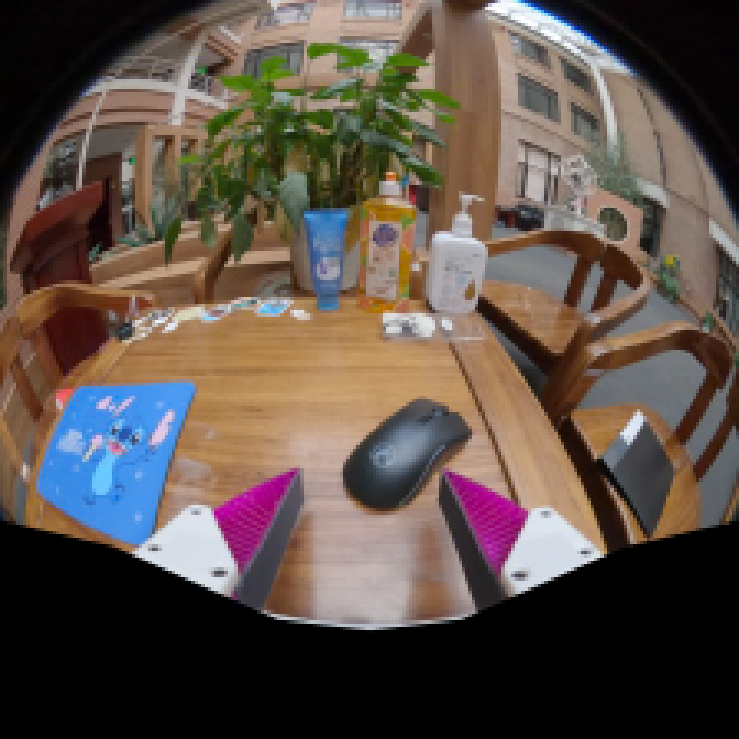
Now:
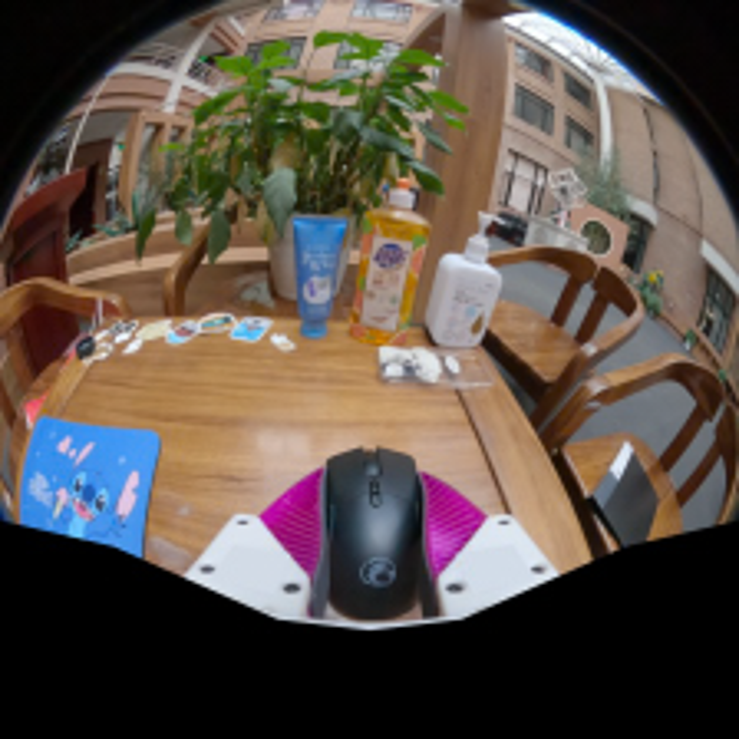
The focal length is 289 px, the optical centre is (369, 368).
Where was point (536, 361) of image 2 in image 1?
[545, 336]
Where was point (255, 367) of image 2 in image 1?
[277, 333]
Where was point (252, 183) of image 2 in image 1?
[268, 188]
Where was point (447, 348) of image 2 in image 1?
[444, 313]
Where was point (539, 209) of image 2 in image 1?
[555, 199]
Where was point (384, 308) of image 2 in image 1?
[384, 280]
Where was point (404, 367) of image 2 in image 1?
[402, 327]
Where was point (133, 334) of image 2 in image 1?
[169, 319]
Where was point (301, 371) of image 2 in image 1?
[316, 334]
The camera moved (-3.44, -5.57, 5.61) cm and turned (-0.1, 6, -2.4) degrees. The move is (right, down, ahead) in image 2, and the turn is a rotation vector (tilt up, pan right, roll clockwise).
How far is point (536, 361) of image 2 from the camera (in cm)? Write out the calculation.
Same point in image 1: (545, 336)
Lens distortion: too large to triangulate
Depth by eye ~ 76.4 cm
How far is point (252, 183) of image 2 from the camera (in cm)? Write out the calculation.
Same point in image 1: (268, 188)
Lens distortion: too large to triangulate
Depth by eye ~ 53.8 cm
